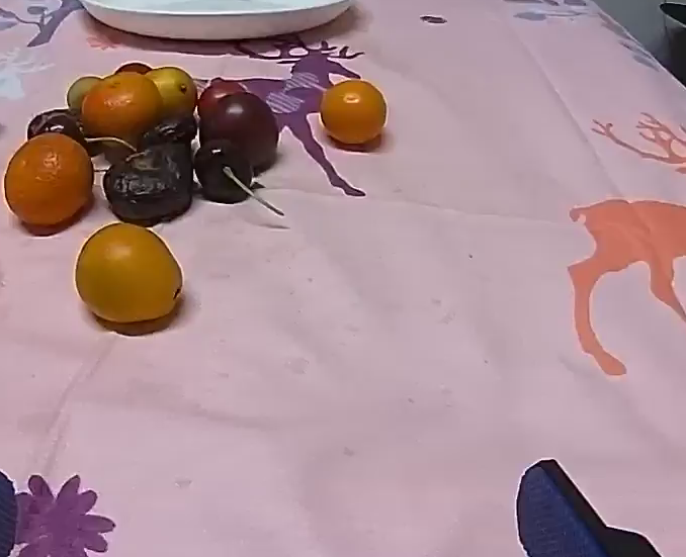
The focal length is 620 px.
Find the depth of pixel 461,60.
Looking through the camera, pixel 461,60 is about 47.2cm away.
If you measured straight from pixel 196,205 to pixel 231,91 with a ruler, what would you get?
The distance of pixel 196,205 from pixel 231,91 is about 9.0cm.
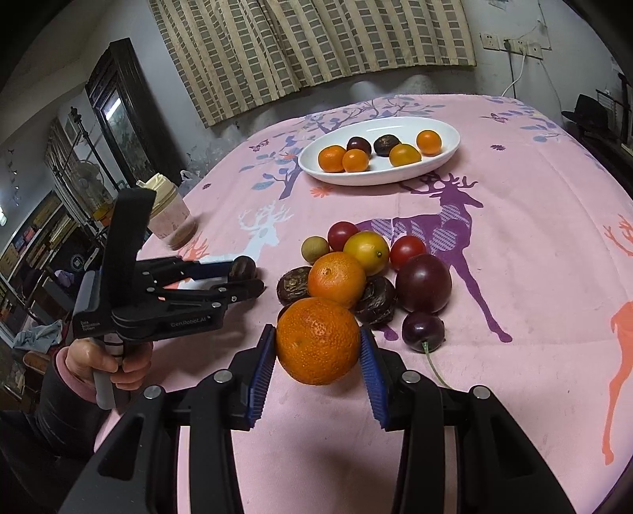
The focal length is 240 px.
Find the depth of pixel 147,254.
Looking through the camera, pixel 147,254 is about 40.5cm away.
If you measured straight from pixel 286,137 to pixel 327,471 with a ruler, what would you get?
The distance of pixel 286,137 from pixel 327,471 is about 66.0cm.
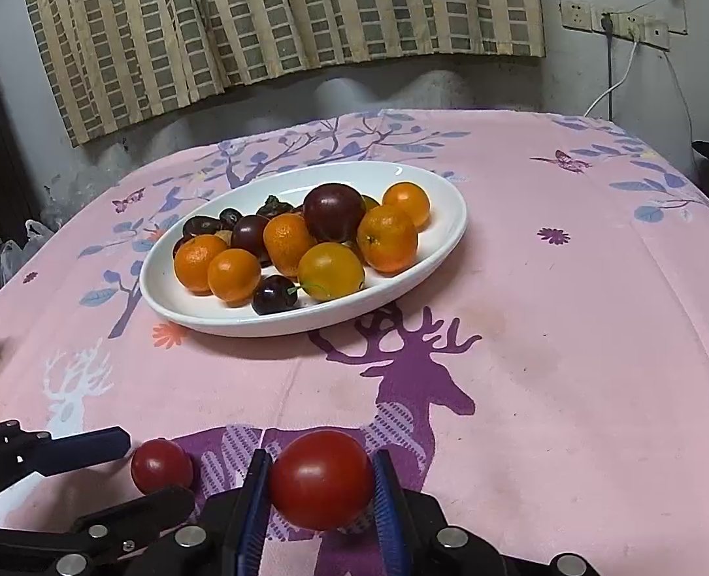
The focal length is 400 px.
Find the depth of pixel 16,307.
Looking through the camera, pixel 16,307 is about 36.3cm away.
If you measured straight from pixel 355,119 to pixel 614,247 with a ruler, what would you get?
The distance of pixel 355,119 from pixel 614,247 is about 45.0cm.
